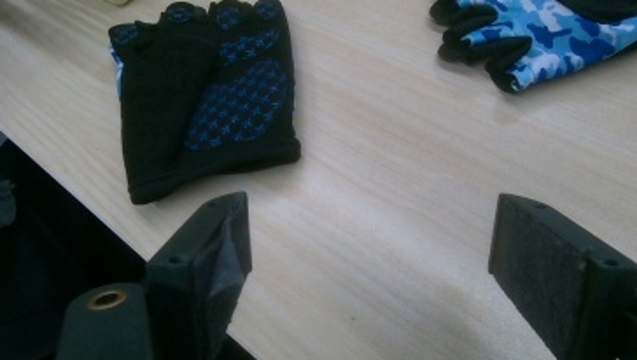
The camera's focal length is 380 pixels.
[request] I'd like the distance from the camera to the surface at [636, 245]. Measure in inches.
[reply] About 5.0 in
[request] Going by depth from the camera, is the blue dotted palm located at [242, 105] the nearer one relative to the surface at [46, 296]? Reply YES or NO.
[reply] YES
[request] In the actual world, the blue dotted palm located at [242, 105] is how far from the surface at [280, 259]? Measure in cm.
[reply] About 7.1 cm
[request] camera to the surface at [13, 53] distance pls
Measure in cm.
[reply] About 22.3 cm
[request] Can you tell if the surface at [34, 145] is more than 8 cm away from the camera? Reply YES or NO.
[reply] YES
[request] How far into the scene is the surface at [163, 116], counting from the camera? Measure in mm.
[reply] About 169 mm
